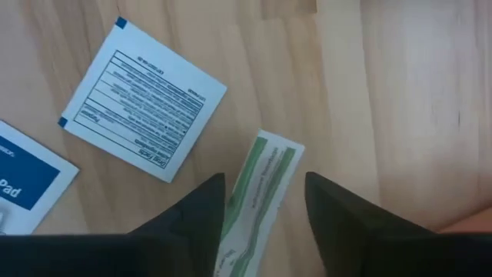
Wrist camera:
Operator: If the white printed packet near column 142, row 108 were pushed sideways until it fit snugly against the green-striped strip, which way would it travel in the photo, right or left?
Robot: right
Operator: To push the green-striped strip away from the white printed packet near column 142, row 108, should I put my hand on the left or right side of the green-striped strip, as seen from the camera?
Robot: left
